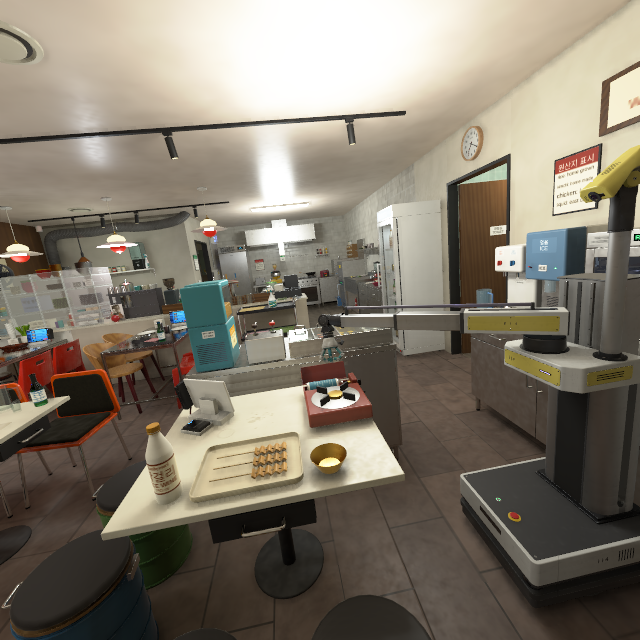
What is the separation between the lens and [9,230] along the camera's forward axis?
196.49 inches

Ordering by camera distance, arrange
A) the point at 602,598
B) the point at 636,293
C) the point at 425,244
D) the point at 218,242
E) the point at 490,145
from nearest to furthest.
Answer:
the point at 636,293 → the point at 602,598 → the point at 490,145 → the point at 425,244 → the point at 218,242

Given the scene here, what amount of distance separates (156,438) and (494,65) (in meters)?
2.94

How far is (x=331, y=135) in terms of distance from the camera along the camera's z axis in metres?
2.95

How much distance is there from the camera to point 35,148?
2.50 m

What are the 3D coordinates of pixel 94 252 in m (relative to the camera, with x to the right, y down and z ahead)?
(-4.329, -1.296, 5.786)

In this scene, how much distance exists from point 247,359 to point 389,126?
2586 millimetres

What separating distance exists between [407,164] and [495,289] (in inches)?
84.10

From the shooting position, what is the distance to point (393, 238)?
12.149 ft

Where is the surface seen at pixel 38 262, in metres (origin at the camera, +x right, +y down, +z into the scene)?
(-5.133, -1.048, 5.496)

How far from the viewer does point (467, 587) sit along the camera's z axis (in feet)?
4.18

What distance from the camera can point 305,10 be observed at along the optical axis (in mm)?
1430

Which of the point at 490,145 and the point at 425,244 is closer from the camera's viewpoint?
the point at 490,145

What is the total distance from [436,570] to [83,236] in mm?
7005

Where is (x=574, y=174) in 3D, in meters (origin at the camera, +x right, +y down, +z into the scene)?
(1.714, -0.980, 2.030)

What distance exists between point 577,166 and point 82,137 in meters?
3.60

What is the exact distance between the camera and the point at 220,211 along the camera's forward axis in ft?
20.23

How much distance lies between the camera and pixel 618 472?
1191mm

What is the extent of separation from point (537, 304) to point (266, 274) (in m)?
7.69

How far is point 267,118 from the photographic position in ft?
8.04

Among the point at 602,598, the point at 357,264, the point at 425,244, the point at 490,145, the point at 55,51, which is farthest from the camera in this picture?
the point at 357,264

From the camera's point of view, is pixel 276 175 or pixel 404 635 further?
pixel 276 175

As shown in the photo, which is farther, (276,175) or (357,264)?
(357,264)
